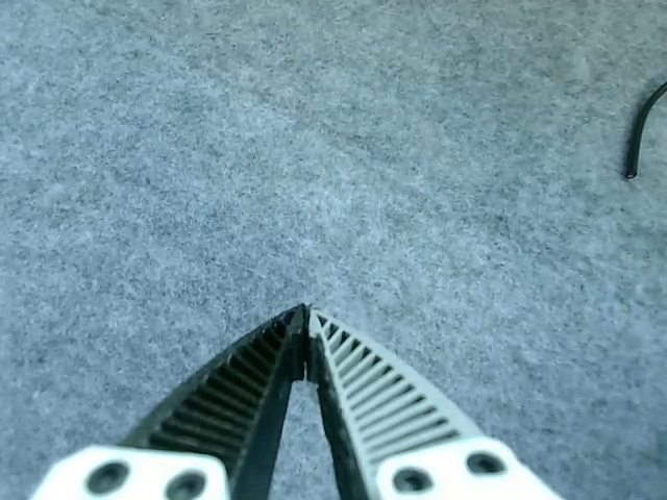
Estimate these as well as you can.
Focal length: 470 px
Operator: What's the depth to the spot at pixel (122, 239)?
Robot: 18.1 centimeters
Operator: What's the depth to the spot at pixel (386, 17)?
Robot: 23.0 centimeters
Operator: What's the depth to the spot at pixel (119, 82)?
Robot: 20.7 centimeters
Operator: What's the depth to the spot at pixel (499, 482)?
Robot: 7.0 centimeters
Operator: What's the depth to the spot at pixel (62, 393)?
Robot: 16.0 centimeters
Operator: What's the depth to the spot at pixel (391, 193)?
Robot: 19.4 centimeters
